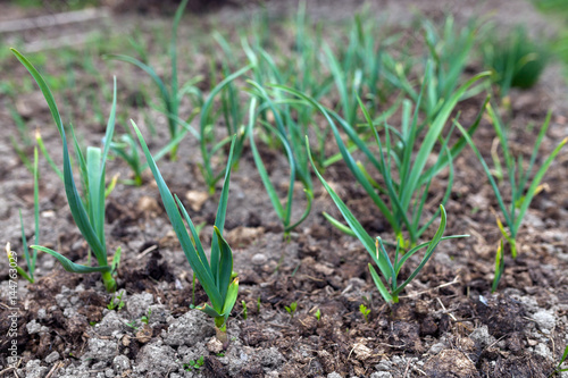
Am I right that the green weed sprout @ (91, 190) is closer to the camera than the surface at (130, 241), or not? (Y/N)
Y
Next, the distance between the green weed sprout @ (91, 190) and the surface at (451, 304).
38.2 centimetres
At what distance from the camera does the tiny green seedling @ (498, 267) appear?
61.6 centimetres
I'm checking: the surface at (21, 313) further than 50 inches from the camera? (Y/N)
N
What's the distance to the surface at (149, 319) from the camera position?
60.4 centimetres
